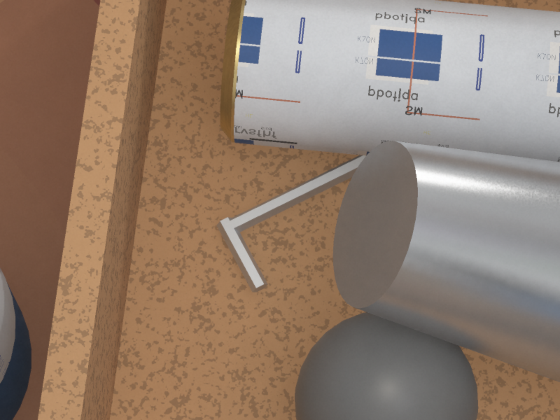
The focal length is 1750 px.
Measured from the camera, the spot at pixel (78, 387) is 50.0 centimeters away.
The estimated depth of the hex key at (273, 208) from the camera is 58.9 centimeters.
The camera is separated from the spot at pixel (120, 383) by 57.4 centimeters.
